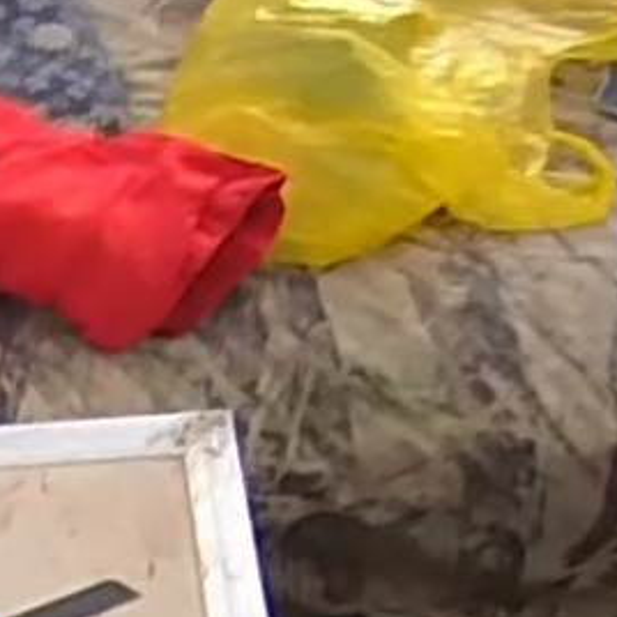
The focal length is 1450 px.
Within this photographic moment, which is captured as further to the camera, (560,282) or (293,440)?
(560,282)

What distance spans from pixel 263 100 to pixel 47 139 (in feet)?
0.596

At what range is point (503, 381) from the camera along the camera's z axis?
44.98 inches

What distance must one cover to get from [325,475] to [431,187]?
27.6 centimetres

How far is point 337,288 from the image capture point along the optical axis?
3.818ft

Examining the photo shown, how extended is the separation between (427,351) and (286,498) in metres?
0.168

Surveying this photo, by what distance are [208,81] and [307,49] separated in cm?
8.8

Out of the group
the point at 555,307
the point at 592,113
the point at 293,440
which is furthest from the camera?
the point at 592,113

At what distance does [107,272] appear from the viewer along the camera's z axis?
41.57 inches

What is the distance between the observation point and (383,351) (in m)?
1.139

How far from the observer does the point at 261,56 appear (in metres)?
1.218

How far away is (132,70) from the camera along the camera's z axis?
4.466ft

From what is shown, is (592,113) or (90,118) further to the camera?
(592,113)

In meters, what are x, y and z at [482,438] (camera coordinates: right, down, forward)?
(0.134, 0.100, 1.124)

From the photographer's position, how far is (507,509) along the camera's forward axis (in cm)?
115.9

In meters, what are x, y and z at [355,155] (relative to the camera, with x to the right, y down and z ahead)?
(0.039, -0.126, 1.192)

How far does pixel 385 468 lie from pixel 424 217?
0.230 metres

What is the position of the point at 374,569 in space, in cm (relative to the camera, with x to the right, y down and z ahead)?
(5.2, 20.7, 116.7)

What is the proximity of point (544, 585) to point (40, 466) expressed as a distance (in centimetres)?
55.0

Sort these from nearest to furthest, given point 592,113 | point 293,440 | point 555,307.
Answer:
point 293,440 < point 555,307 < point 592,113

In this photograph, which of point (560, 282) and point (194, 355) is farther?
point (560, 282)

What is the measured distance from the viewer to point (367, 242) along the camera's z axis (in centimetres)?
120.0

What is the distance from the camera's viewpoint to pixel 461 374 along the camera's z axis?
45.01 inches
